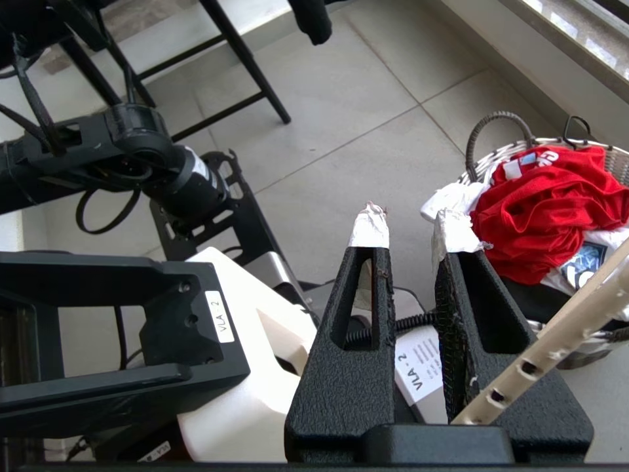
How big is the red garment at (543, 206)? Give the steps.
True size ≈ 18.2 cm
Opposite edges: (491, 243), (603, 166)
Size in the image = √((603 - 491)² + (243 - 166)²) = 136 px
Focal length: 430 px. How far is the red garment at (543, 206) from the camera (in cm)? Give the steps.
Distance = focal length · true size / size in the image = 430 · 18.2 / 136 = 57.5 cm
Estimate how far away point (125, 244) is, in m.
1.30
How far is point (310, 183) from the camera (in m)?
1.23
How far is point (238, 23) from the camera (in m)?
1.47
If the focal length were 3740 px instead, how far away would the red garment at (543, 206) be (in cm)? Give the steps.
Distance = focal length · true size / size in the image = 3740 · 18.2 / 136 = 500.5 cm
